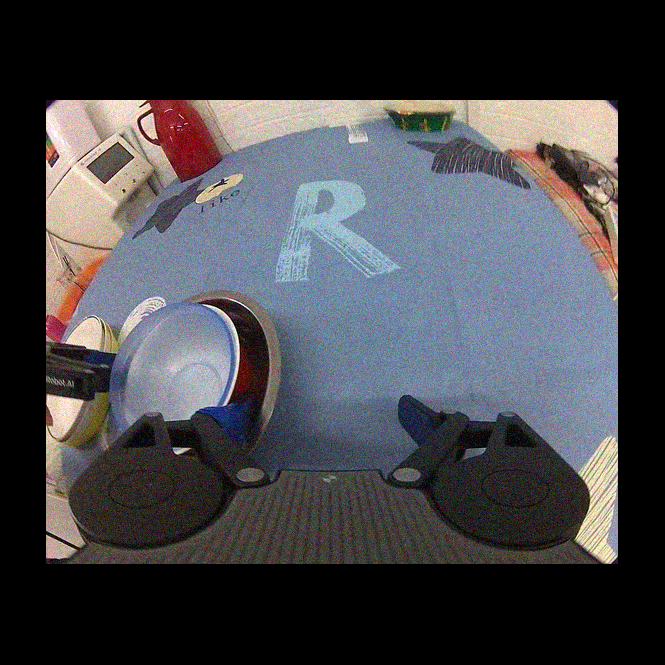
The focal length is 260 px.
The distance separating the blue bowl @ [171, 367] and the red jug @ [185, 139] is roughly 660 mm.
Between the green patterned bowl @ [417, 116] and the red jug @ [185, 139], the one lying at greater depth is the red jug.
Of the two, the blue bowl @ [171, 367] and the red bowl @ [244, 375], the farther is the blue bowl.
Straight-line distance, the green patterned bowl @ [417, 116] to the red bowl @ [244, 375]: 566 mm.
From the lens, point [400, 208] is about 270 mm away.
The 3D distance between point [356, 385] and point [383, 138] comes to 491 mm.
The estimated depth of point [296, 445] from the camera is 164 mm.
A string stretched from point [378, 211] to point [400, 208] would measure 26 mm.
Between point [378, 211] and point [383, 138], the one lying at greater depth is point [383, 138].
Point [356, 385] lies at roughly 177 mm from the camera.
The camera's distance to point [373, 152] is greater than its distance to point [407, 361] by 198 mm.
